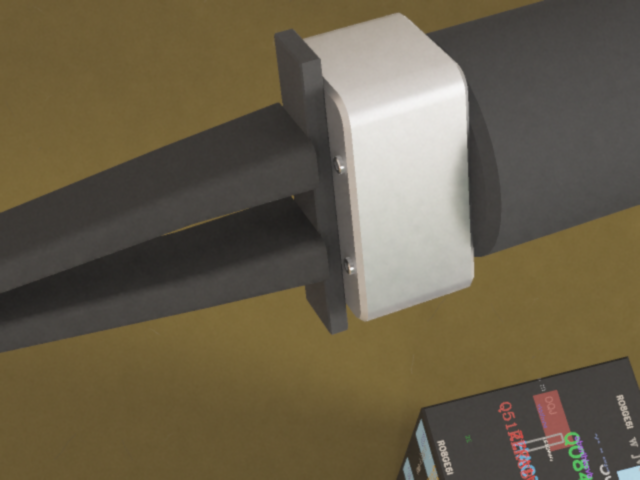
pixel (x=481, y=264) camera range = 586 mm
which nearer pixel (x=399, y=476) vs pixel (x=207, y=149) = Pixel (x=207, y=149)
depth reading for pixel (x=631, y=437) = 424 mm
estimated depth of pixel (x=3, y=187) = 595 mm
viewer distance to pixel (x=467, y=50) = 391 mm
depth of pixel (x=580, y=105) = 389 mm
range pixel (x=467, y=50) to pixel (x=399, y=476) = 190 mm
